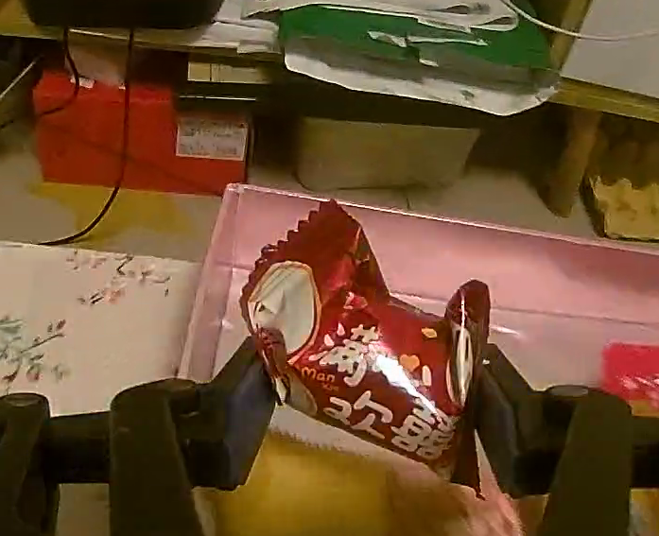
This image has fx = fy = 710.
> Point to the red carton. If it isn't there, say null.
<84, 141>
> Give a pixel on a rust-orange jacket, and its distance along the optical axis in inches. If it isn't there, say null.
null
> Depth to the dark red snack packet at <368, 355>, please. [inches]
If it isn't there, say null.
5.0
> Estimate the camera's range to point <508, 28>. [inches]
23.5
> Point to a pink box, then give the depth in inches. If it isn't there, say null.
<542, 271>, 11.1 inches
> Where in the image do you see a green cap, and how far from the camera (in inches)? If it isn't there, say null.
null
